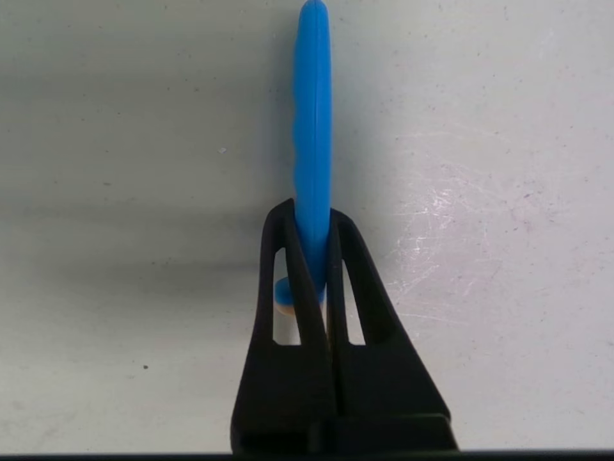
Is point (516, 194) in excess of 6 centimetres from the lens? Yes
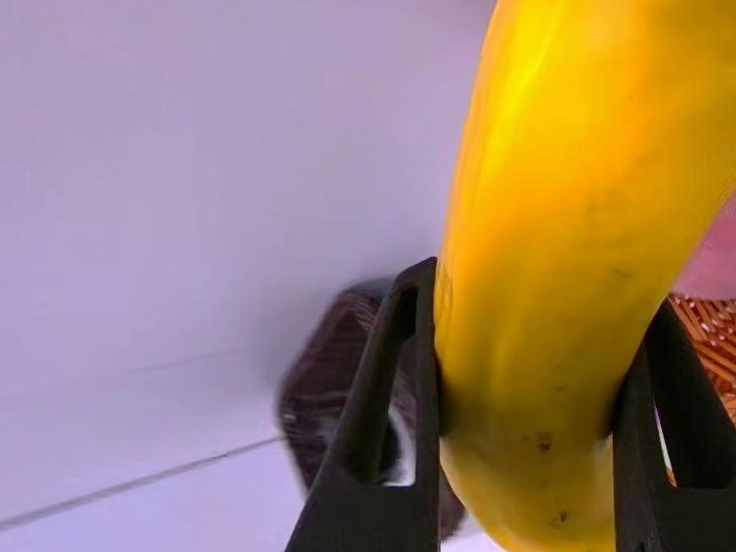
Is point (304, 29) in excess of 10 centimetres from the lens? Yes
